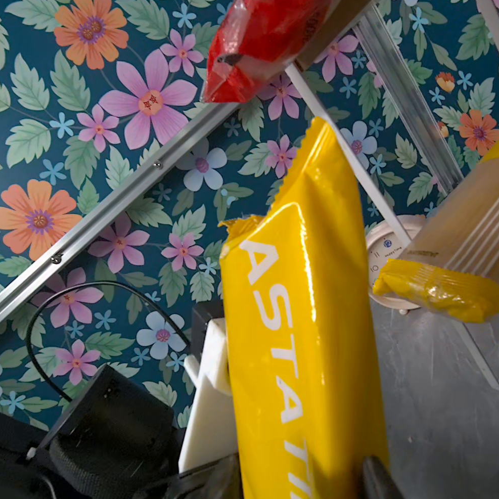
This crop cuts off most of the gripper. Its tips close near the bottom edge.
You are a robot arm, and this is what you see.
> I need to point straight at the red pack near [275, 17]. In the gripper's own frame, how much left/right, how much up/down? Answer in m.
The gripper should go 0.01m to the left and 0.11m up.
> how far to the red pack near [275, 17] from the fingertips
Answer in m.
0.15m from the fingertips.
